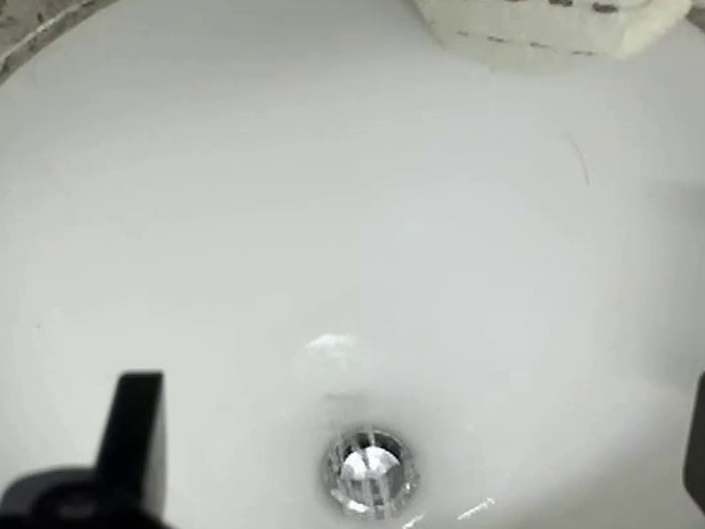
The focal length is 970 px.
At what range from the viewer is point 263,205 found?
0.429 metres

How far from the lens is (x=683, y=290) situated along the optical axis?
450 millimetres

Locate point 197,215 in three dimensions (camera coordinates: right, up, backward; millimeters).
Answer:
(-69, 21, -426)

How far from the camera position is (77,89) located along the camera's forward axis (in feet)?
1.318

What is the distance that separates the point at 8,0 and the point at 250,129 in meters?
0.112

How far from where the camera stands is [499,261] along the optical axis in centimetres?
44.7

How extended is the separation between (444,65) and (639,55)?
0.079m

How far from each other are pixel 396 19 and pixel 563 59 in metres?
0.071

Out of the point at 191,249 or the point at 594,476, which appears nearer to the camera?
the point at 191,249

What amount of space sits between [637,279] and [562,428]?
0.078 m

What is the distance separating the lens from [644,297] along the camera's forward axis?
17.76 inches

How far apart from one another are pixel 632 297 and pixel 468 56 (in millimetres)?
130

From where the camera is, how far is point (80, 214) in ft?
1.374

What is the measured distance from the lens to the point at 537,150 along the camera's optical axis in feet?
1.428

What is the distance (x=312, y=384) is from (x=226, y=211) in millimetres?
92

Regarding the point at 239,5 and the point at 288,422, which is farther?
the point at 288,422

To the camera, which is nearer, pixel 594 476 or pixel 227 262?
pixel 227 262

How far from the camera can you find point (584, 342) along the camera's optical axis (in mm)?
457

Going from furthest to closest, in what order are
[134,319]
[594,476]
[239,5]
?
[594,476]
[134,319]
[239,5]

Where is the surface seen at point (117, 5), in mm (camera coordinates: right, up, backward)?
(-96, 106, -394)

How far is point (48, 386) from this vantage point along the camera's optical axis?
1.432 feet

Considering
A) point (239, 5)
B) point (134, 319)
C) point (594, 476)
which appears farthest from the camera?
point (594, 476)

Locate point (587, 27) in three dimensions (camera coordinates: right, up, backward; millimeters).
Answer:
(91, 93, -400)
